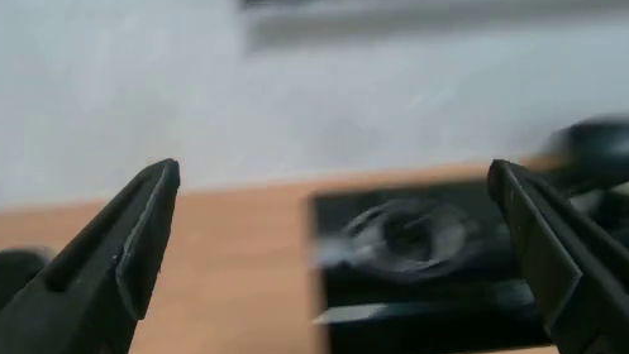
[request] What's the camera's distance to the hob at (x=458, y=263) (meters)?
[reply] 0.698
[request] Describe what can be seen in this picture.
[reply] A blurry view between two dark gripper fingers shows a wooden-coloured surface with a black panel that looks like a stovetop, against a pale wall.
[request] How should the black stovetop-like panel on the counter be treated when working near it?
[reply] Treat it as possibly hot.
